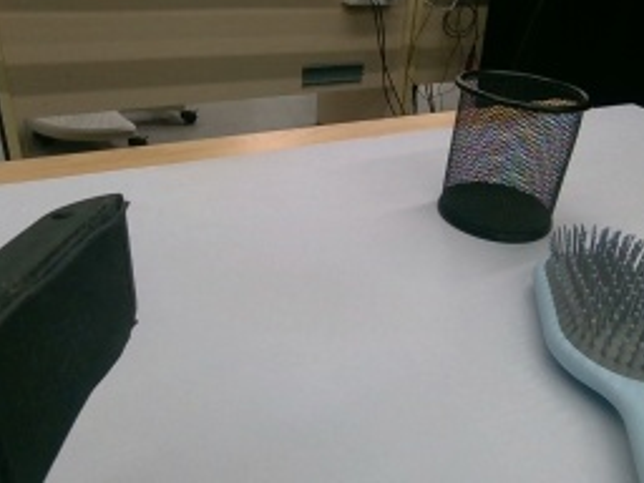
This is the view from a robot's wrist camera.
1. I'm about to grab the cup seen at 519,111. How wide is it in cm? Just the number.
7.5
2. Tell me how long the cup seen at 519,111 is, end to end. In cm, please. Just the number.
12.3
